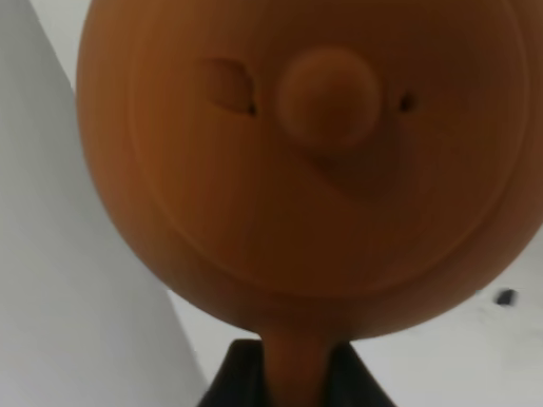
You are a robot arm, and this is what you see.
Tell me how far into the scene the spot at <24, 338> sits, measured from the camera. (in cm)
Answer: around 40.9 centimetres
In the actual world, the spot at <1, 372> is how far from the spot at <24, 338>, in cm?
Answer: around 2.4 centimetres
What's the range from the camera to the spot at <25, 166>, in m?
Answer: around 0.391 metres
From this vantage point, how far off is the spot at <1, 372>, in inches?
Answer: around 15.9 inches
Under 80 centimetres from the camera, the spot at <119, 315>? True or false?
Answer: true
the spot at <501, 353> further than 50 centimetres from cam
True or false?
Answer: false
